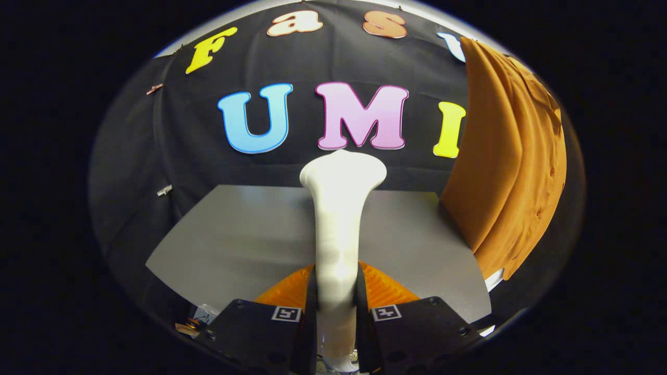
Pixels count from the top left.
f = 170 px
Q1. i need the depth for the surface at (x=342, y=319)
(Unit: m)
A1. About 0.099 m

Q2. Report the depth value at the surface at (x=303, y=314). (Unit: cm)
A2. About 6.7 cm

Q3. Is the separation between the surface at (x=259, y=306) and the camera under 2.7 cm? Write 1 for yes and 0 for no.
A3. 0

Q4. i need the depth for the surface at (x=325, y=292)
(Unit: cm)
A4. About 10.5 cm

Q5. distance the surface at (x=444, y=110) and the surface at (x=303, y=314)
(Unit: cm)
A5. About 71.0 cm

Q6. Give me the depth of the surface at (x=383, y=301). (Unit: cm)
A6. About 8.1 cm

